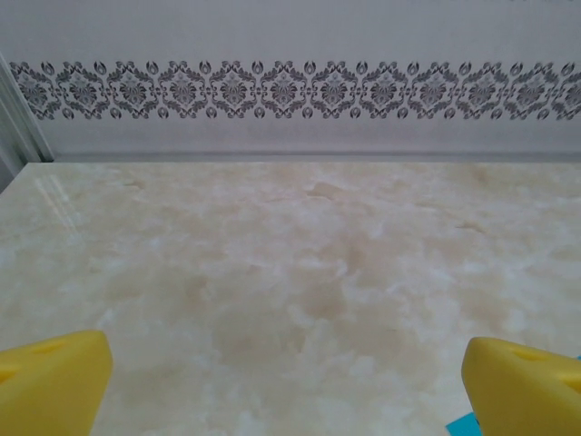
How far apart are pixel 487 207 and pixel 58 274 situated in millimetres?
433

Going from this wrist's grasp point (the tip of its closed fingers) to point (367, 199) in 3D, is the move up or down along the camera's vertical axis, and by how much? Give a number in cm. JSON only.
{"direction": "up", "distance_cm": 5.8}

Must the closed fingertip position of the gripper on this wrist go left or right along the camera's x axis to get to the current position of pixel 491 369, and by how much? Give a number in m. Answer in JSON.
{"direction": "right", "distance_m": 0.047}

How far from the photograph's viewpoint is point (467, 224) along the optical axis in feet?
1.198

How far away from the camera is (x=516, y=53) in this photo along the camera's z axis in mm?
400

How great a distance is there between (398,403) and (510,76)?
15.43 inches

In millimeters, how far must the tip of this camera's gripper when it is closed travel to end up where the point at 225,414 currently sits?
177

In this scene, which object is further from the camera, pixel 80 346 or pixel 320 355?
pixel 320 355

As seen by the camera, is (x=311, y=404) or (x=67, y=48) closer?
(x=311, y=404)

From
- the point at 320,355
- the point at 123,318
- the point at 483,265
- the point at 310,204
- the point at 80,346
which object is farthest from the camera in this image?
the point at 310,204

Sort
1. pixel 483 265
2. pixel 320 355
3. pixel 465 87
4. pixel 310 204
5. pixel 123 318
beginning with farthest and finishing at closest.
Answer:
1. pixel 465 87
2. pixel 310 204
3. pixel 483 265
4. pixel 123 318
5. pixel 320 355

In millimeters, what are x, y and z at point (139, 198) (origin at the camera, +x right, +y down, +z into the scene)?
(-161, -25, 396)

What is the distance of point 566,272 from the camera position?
0.321m

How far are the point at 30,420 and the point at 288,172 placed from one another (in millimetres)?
377

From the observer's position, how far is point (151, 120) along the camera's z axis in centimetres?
44.9

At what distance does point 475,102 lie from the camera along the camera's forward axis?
43.8cm

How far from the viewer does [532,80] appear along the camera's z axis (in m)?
0.420

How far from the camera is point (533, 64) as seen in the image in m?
0.408

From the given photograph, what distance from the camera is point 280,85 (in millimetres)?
423

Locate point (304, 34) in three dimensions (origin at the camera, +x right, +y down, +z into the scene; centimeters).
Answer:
(2.2, -20.2, 38.6)

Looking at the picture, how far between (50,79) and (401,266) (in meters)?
0.444

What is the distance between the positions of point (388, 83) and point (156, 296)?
1.137 ft

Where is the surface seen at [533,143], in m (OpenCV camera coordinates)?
(0.336, -0.104, 0.478)

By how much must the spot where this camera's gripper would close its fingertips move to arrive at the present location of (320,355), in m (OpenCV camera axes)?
(0.026, 0.067, 0.174)

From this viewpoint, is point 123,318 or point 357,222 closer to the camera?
point 123,318

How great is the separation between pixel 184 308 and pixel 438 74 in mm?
378

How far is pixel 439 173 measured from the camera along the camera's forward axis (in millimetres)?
426
